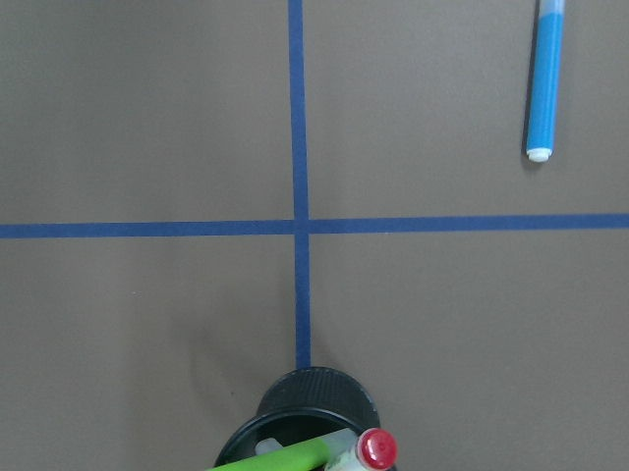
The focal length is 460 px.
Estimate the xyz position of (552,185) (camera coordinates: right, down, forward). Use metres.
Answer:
(0.158, -0.034, 0.302)

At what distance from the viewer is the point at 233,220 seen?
31.5 centimetres

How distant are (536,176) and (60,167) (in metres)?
0.330

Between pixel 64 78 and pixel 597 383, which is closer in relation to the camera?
pixel 597 383

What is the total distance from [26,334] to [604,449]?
15.66 inches

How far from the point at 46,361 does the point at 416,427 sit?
10.18 inches

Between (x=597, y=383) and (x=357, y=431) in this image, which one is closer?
(x=357, y=431)

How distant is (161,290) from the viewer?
12.45 inches

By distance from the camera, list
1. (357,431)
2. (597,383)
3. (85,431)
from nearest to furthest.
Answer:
1. (357,431)
2. (597,383)
3. (85,431)

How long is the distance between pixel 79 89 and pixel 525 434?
38.7cm

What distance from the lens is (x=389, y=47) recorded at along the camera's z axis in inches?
12.37

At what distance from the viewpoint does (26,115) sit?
329 millimetres

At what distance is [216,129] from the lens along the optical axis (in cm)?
31.9

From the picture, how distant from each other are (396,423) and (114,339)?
0.201 metres

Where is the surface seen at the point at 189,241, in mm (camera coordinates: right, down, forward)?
(-87, 3, 317)

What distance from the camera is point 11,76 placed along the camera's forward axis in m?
0.332

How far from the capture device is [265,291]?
1.021 feet

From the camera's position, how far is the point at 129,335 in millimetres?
316

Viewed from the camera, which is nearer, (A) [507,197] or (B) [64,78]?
(A) [507,197]

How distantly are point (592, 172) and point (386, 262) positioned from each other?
148mm

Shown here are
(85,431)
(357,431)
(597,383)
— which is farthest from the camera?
(85,431)

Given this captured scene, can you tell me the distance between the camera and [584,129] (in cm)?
30.3

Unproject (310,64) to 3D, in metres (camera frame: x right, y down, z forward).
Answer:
(-0.003, -0.121, 0.317)
